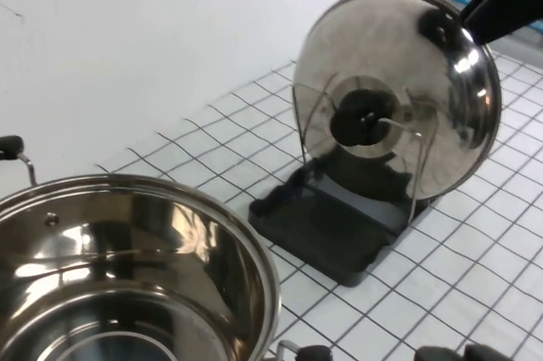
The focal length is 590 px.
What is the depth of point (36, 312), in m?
0.49
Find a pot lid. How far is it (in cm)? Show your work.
Location: (411, 80)
Endpoints: (295, 99), (500, 99)
Span in the image = 500 − 295 = 205 px
Real span ≈ 19.0 cm
Depth = focal length × real span ÷ span in the image = 590 × 19.0 ÷ 205 = 54.7 cm
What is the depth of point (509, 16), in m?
0.41
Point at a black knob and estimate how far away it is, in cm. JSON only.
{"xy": [362, 115], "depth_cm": 53.4}
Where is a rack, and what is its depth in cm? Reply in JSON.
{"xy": [327, 218], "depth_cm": 64.5}
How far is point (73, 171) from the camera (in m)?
0.68
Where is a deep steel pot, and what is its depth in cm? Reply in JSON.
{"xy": [93, 302], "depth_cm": 51.1}
